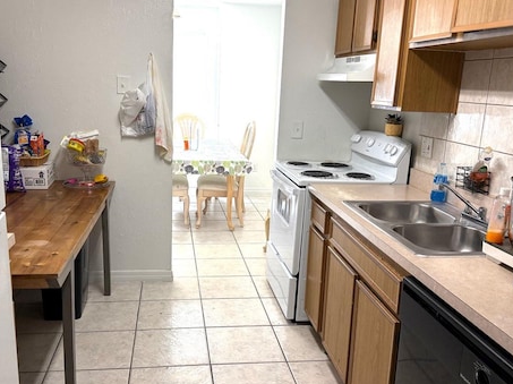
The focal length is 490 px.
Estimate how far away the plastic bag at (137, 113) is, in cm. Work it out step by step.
Opposite edges: (142, 83), (142, 137)
Physical span ≈ 34.7 cm
Span in pixels = 137 − 83 = 54 px
Distance from the camera = focal length × physical span / span in pixels = 490 × 34.7 / 54 = 314.9 cm
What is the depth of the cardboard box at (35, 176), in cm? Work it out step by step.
Opposite edges: (22, 176), (54, 176)
Physical span ≈ 19.6 cm
Span in pixels = 54 − 22 = 32 px
Distance from the camera = focal length × physical span / span in pixels = 490 × 19.6 / 32 = 300.1 cm
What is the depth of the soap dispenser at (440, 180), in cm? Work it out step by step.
Opposite edges: (441, 162), (438, 203)
Physical span ≈ 19.6 cm
Span in pixels = √((441 − 438)² + (203 − 162)²) = 41 px
Distance from the camera = focal length × physical span / span in pixels = 490 × 19.6 / 41 = 234.2 cm
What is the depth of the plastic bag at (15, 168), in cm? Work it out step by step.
Opposite edges: (10, 145), (15, 192)
Physical span ≈ 27.5 cm
Span in pixels = √((15 − 10)² + (192 − 145)²) = 47 px
Distance from the camera = focal length × physical span / span in pixels = 490 × 27.5 / 47 = 286.7 cm
